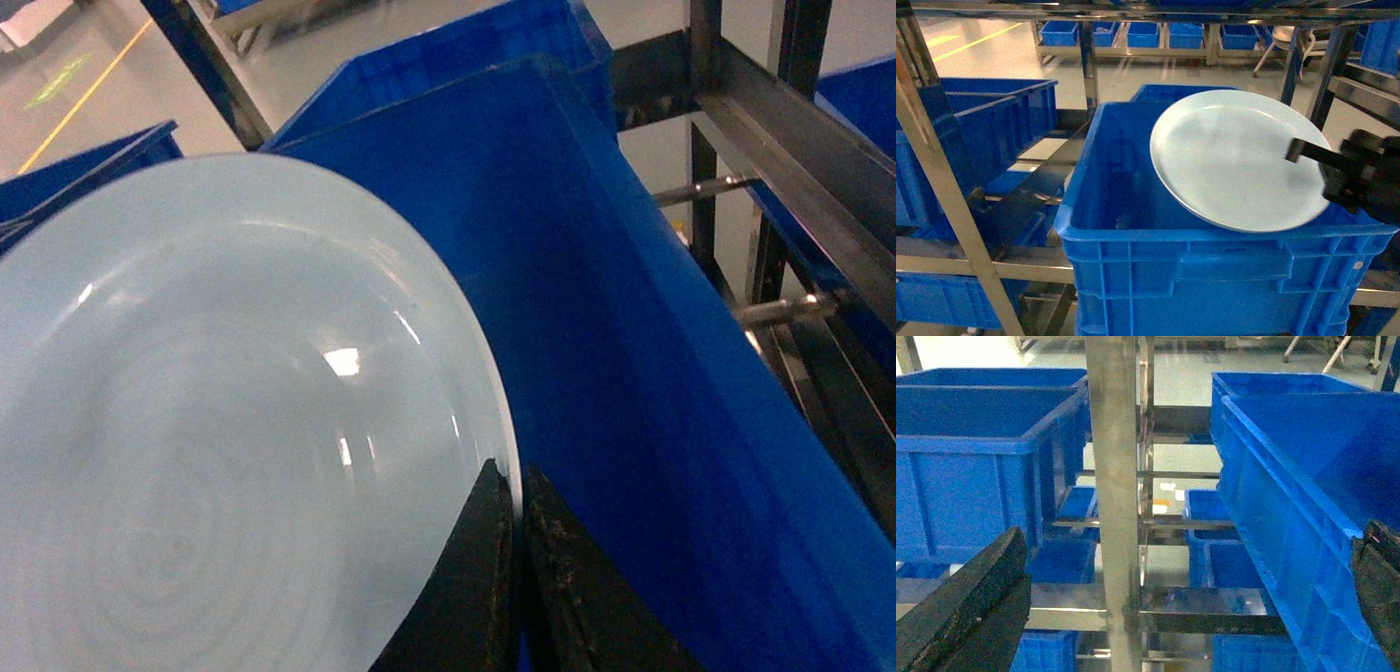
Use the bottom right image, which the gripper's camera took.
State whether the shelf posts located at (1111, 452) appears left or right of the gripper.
left
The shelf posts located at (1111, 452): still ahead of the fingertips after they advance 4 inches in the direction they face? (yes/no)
yes
